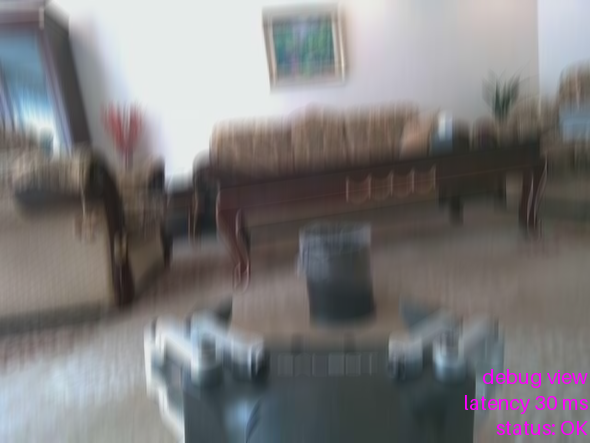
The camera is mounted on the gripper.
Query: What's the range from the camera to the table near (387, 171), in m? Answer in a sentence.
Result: The table near (387, 171) lies at roughly 1.71 m from the camera.
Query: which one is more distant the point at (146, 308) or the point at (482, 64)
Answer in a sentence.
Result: Between the point at (146, 308) and the point at (482, 64), the object deeper in the scene is the point at (482, 64).
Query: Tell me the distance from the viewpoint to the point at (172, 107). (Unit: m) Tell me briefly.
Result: The point at (172, 107) is at a depth of 3.54 m.
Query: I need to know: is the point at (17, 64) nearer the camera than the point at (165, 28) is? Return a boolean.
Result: True
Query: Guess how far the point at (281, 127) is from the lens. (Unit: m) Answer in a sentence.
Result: From the viewpoint of this photo, the point at (281, 127) is 3.45 m away.
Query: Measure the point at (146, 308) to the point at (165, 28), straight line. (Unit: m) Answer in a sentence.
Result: The distance of the point at (146, 308) from the point at (165, 28) is about 2.99 m.
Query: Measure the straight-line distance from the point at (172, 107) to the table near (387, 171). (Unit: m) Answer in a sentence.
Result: distance from the point at (172, 107) to the table near (387, 171) is roughly 2.62 m
